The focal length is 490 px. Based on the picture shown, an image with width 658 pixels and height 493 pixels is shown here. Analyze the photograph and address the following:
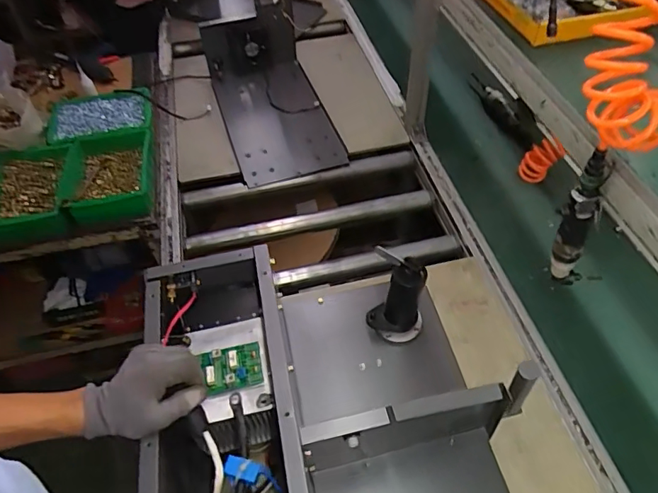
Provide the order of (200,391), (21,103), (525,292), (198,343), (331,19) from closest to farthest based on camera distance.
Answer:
(200,391) < (198,343) < (525,292) < (21,103) < (331,19)

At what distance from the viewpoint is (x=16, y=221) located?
1.04 metres

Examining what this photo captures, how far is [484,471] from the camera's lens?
74.2cm

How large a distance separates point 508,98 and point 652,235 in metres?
0.88

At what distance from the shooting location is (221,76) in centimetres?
135.1

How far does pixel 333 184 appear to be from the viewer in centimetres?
121.8

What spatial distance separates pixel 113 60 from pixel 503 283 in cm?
117.2

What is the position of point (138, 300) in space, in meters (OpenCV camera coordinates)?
(-0.513, 0.147, 1.339)

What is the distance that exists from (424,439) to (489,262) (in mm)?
460

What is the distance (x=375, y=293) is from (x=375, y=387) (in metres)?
0.16

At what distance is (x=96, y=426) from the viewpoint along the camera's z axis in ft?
1.73

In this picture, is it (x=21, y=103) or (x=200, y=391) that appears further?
(x=21, y=103)

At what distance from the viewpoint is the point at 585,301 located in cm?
81.7

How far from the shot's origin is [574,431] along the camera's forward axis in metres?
0.79

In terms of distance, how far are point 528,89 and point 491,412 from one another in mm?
496

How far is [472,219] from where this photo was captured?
106.7 cm

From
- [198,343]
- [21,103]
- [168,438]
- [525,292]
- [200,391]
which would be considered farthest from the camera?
[21,103]

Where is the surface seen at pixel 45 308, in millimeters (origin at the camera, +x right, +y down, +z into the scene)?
(-771, 167, 1355)

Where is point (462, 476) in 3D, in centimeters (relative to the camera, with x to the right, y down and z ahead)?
(20.3, 35.0, 75.1)

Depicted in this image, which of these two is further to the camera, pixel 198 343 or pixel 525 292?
pixel 525 292

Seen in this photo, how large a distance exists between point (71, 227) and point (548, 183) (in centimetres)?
106.5

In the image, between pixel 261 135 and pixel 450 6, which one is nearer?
pixel 450 6

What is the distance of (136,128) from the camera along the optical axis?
1177 mm
